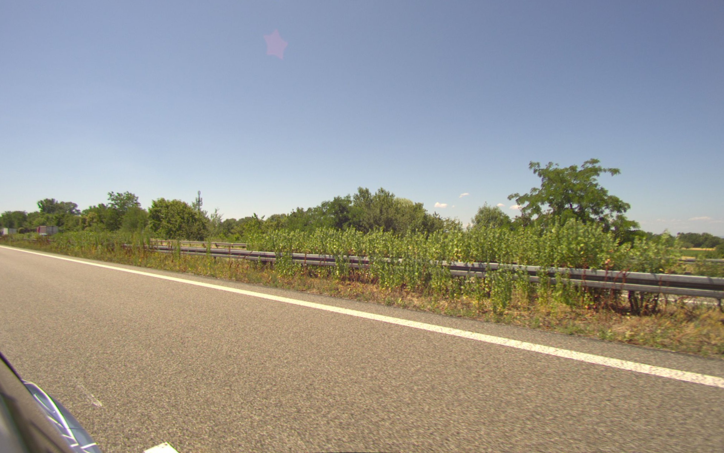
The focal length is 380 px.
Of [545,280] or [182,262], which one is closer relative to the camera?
[545,280]

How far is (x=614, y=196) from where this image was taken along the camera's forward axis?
84.6ft

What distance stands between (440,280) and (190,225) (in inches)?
2843

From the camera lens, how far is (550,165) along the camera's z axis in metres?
29.4

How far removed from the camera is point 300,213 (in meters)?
48.3

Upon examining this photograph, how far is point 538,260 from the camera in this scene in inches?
281

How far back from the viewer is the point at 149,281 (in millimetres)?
11253

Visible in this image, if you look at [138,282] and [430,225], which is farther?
[430,225]

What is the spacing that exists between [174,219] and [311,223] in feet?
134

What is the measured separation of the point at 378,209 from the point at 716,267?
3858cm

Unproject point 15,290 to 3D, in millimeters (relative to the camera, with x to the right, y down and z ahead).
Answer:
(-8852, 1642, 9776)

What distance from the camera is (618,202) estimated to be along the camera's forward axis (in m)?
25.9

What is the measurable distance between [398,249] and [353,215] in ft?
107

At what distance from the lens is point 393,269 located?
27.4ft

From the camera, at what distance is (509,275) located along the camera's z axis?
22.9 ft

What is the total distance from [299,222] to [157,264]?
30.6m

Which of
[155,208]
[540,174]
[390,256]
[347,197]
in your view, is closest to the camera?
[390,256]

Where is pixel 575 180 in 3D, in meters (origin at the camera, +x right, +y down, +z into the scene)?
(16.25, -3.21, 27.85)

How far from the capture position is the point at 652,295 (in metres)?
5.92

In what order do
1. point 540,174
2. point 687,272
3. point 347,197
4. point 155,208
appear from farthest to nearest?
point 155,208 > point 347,197 > point 540,174 > point 687,272

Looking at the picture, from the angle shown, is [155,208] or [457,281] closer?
[457,281]

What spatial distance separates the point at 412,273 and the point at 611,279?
11.6 feet

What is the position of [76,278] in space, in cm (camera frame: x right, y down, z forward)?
(-918, 169, 1233)
